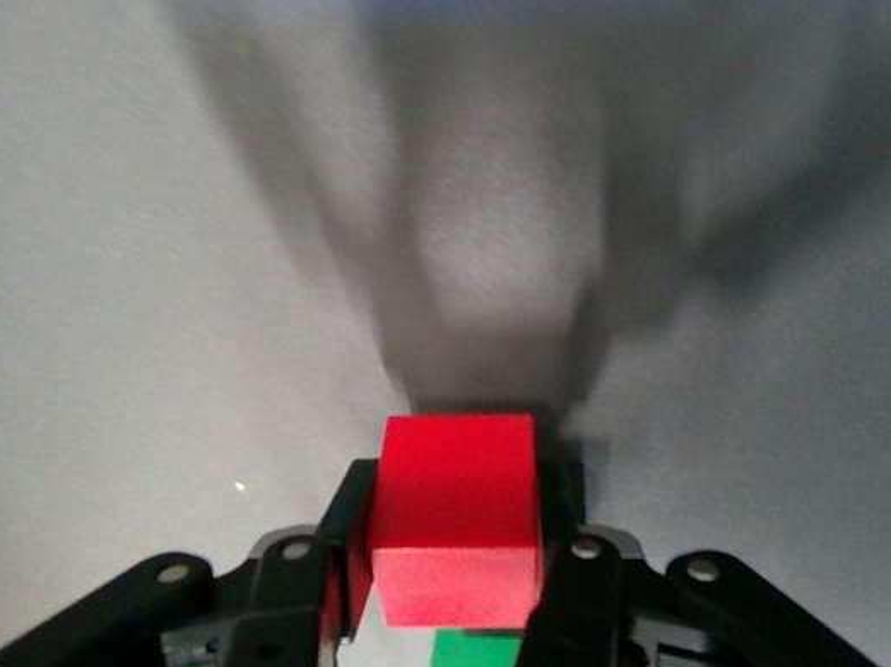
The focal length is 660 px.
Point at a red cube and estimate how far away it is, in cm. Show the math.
Location: (454, 524)
Edges: (454, 416), (454, 626)
Span in the image = 626 - 416 = 210 px
Real span ≈ 4.5 cm
Depth = focal length · real span / span in the image = 660 · 4.5 / 210 = 14.1 cm
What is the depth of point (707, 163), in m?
0.12
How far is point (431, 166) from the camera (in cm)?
12.8
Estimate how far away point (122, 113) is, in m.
0.12
